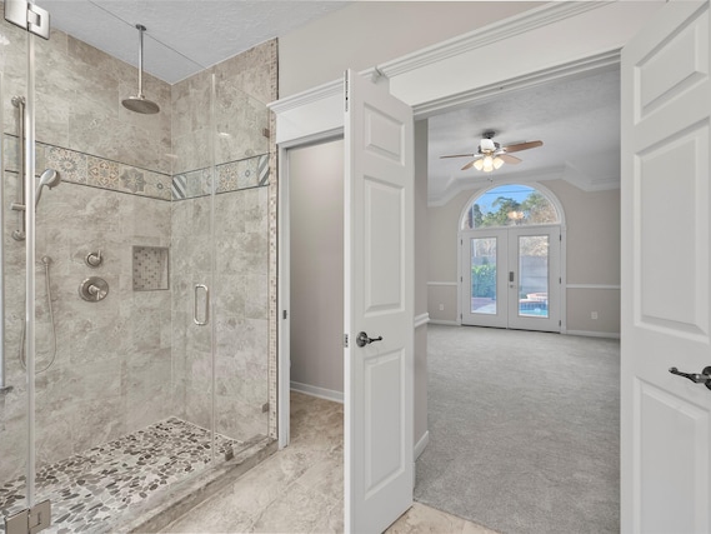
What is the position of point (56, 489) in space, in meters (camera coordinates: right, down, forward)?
(-1.68, 1.25, 1.94)

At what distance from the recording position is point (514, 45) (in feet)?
5.45

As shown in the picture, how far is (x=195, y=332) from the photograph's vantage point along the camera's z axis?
2.70 metres

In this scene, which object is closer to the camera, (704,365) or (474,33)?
(704,365)

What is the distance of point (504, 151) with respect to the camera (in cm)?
425

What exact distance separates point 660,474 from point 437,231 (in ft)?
22.3

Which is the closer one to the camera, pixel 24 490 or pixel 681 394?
pixel 681 394

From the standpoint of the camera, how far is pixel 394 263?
5.72 ft

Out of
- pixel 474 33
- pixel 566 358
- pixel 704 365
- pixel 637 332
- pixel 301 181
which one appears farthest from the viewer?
pixel 566 358

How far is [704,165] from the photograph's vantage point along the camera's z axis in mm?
1088

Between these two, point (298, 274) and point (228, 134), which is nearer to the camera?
point (228, 134)

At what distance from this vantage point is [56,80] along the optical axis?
2.24 metres

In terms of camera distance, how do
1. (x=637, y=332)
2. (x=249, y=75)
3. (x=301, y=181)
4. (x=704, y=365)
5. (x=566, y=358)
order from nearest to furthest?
1. (x=704, y=365)
2. (x=637, y=332)
3. (x=249, y=75)
4. (x=301, y=181)
5. (x=566, y=358)

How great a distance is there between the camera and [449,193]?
7523 mm

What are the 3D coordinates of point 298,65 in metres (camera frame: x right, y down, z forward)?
(-0.39, -1.36, 2.37)

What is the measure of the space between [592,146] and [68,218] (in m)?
6.18

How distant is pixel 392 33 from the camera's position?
2001mm

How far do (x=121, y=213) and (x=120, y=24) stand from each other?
1247mm

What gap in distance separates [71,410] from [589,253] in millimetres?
7358

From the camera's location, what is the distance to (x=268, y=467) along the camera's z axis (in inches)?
88.0

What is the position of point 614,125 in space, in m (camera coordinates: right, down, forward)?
(3.11, -1.70, 4.34)

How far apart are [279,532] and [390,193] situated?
171 centimetres

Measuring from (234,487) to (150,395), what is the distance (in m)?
1.20
